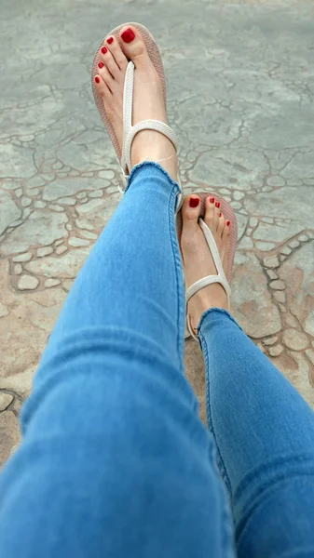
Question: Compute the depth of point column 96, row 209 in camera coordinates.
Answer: Approx. 98.0cm

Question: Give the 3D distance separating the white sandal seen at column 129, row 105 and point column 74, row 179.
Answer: Approx. 19.9cm

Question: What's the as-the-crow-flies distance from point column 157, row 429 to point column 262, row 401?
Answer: Approx. 14.1cm

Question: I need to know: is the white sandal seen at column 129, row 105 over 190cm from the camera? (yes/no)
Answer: No

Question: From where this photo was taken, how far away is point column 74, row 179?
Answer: Approx. 103.8cm

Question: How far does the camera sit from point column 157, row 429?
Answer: Approx. 47.0cm

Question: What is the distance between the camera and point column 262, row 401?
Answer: Approx. 58.1cm

